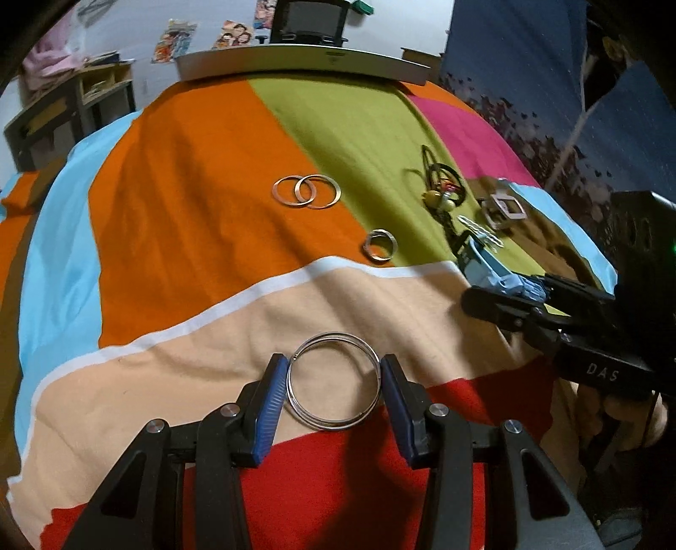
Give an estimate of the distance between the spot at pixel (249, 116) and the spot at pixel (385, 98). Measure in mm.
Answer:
approx. 187 mm
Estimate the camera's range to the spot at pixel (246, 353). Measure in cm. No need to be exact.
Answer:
approx. 12 cm
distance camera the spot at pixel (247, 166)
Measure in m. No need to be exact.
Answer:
approx. 0.17 m
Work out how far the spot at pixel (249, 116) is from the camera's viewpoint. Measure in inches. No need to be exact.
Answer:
approx. 7 in
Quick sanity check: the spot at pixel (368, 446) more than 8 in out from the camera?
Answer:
no
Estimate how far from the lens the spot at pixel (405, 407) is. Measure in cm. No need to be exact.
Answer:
approx. 8 cm
